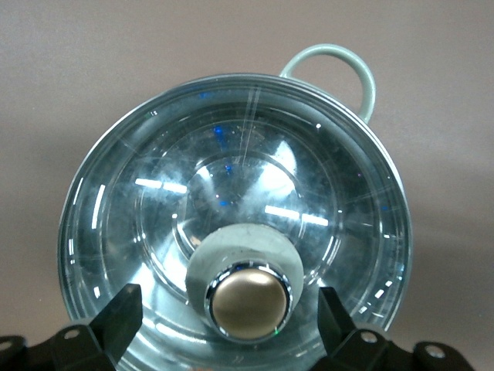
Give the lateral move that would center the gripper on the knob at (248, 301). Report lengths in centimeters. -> Right: 1.0 centimeters.
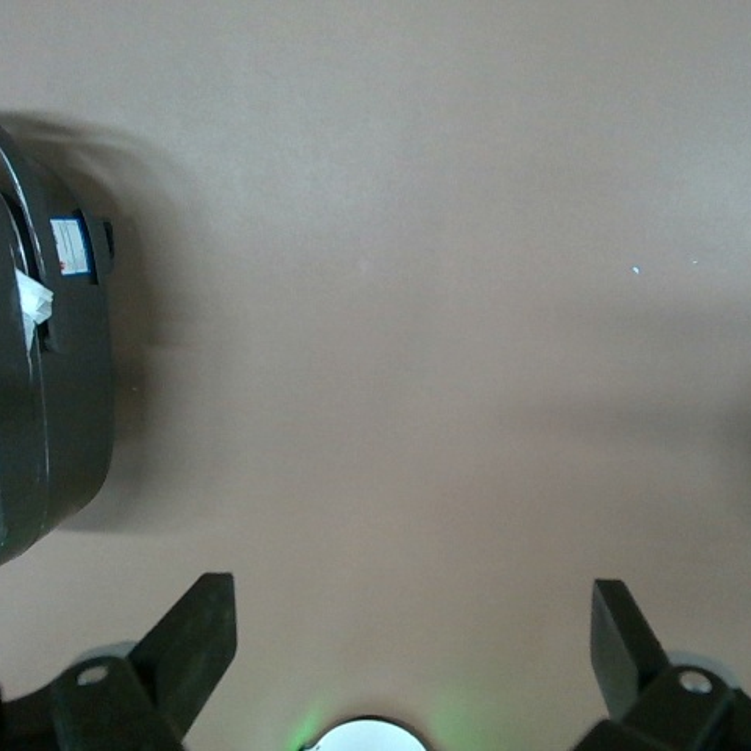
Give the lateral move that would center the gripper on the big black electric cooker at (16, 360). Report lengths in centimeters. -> Left: 30.7 centimeters.
